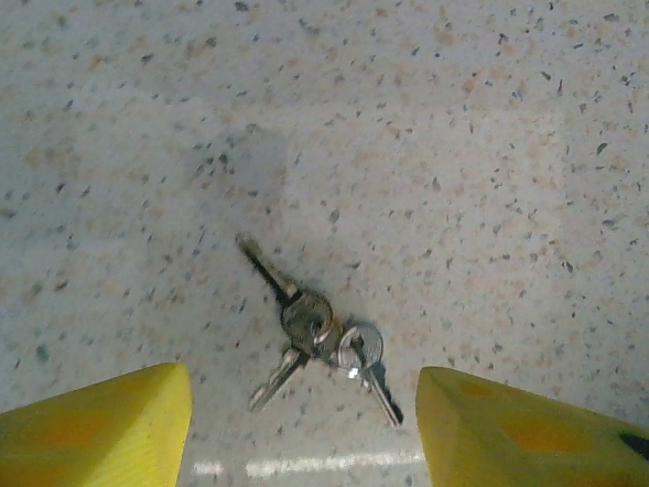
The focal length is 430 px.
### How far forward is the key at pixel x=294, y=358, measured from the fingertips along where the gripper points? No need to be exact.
About 3 cm.

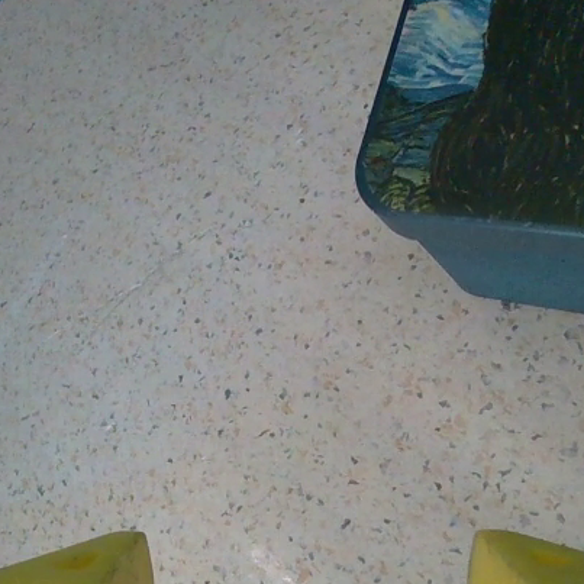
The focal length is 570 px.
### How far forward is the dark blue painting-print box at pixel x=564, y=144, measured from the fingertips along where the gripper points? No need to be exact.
About 5 cm.

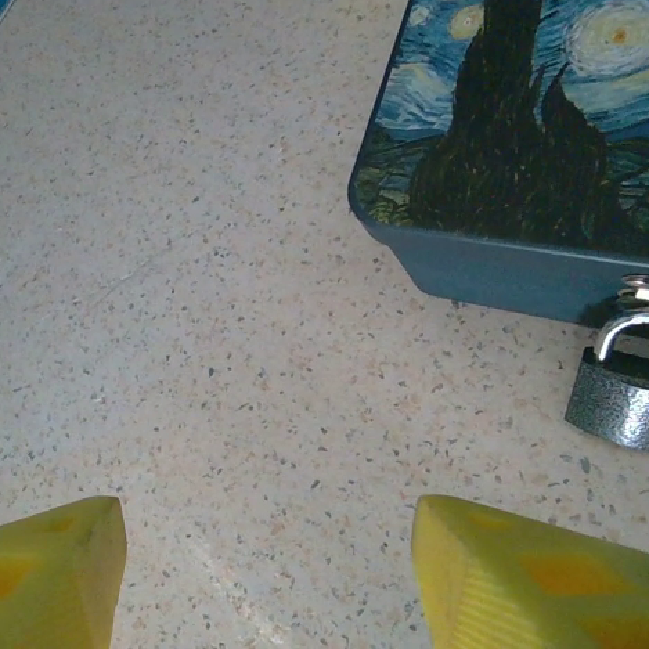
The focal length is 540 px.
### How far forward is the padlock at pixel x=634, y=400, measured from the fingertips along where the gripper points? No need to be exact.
About 6 cm.

